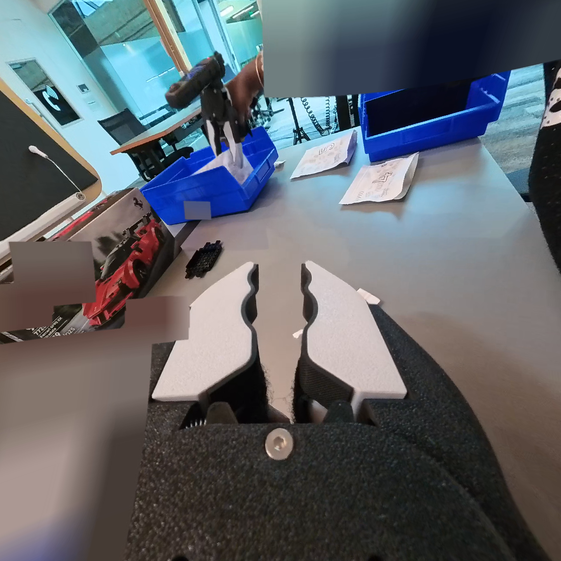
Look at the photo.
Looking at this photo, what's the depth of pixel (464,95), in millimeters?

470 millimeters.

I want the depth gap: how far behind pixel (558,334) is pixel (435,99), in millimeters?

302 millimeters.

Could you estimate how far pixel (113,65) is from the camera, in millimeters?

4097 millimeters.

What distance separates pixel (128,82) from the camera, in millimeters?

4334 millimeters.

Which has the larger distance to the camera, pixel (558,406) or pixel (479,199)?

Pixel (479,199).

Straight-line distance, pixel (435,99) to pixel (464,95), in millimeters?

51 millimeters.

